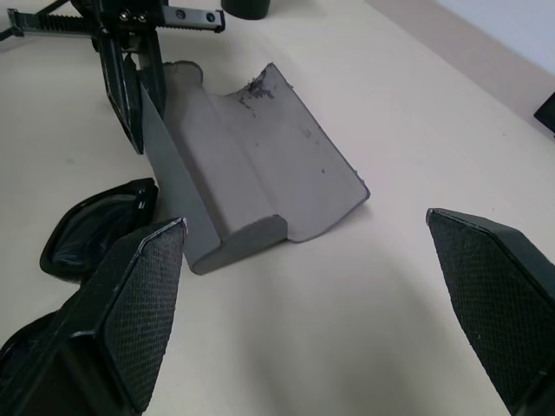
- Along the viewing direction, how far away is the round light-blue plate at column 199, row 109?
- I'd need a view that shows the round light-blue plate, and this one doesn't.
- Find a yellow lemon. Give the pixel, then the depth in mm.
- I don't see any yellow lemon in this image.
